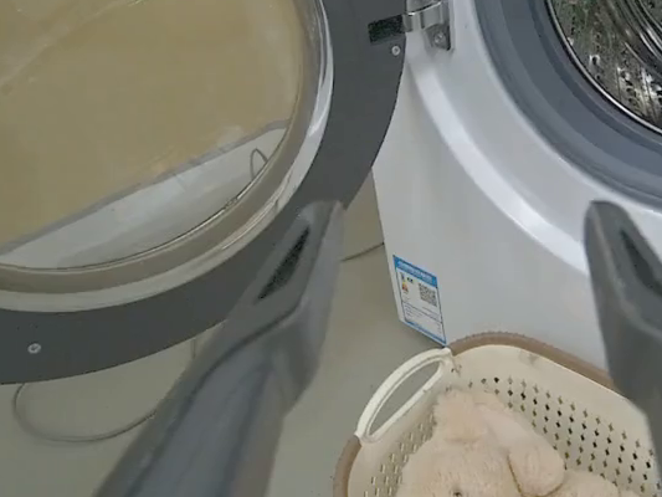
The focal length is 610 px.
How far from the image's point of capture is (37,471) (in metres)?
0.77

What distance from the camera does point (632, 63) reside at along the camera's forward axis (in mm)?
698

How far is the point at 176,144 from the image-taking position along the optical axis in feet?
1.31

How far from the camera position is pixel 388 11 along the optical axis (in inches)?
17.87

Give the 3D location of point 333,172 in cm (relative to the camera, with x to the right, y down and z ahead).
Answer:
(0.2, -6.2, 49.6)

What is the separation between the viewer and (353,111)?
0.48 metres

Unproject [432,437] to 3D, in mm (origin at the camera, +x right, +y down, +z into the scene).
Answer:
(87, 162, 529)

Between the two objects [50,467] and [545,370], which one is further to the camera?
[50,467]

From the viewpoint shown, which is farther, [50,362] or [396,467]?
[396,467]

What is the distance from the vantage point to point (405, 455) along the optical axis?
562 millimetres

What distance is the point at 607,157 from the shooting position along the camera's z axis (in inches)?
17.33

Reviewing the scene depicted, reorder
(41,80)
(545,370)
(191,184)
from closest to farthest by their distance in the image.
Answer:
1. (41,80)
2. (191,184)
3. (545,370)

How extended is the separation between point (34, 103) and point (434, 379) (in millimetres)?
382

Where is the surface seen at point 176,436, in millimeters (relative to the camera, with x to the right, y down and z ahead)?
(-16, 20, 72)

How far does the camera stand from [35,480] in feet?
2.50

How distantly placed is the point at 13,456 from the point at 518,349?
601 millimetres

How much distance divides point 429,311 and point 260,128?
1.271 ft

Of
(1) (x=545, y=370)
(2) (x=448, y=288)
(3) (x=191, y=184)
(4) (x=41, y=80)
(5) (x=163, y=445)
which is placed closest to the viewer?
(5) (x=163, y=445)

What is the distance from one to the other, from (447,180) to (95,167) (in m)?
0.31

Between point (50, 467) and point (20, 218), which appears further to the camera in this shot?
point (50, 467)

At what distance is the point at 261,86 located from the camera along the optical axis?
0.39 meters

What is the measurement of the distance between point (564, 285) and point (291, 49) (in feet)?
1.02

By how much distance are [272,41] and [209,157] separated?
0.276ft
